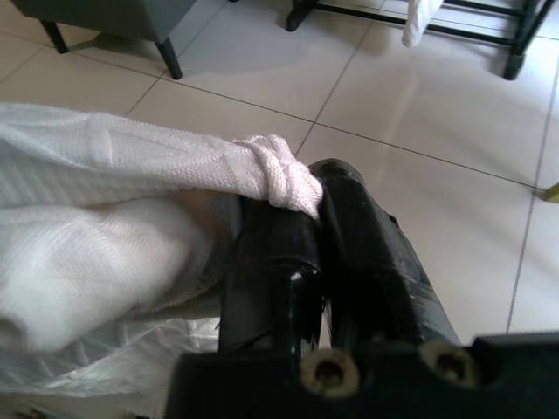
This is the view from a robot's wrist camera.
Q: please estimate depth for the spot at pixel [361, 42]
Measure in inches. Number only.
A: 42.4
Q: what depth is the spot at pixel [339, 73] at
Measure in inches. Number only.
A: 40.1
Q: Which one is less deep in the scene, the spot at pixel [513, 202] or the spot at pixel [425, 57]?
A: spot at pixel [513, 202]
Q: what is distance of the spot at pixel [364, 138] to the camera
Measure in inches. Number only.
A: 35.3
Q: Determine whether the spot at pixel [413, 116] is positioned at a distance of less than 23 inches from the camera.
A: No.
